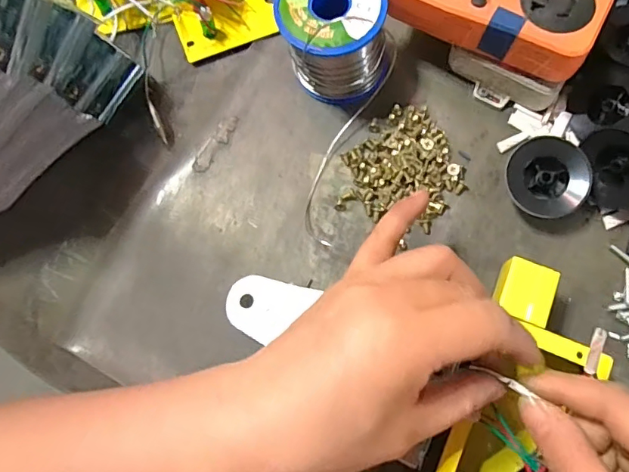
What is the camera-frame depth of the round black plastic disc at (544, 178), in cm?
30.2
